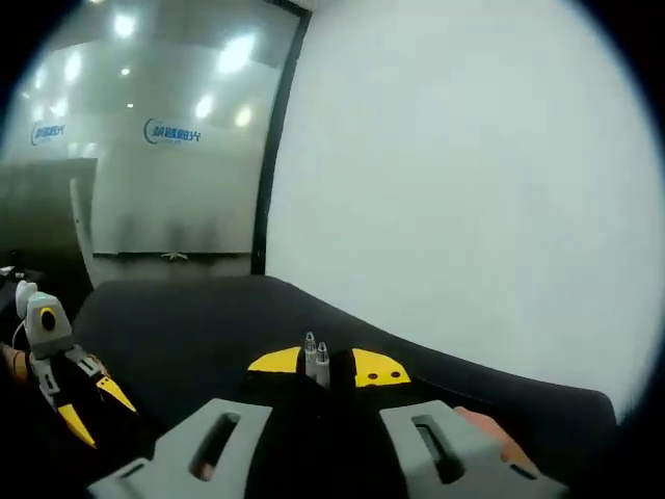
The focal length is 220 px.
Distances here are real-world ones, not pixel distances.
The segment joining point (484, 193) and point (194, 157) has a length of 89.5 cm.
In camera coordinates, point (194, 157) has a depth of 65.8 cm.
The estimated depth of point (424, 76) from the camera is 38.1 cm.
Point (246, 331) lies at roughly 40.7 cm from the camera.
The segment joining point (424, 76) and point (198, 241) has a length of 91.0 cm.
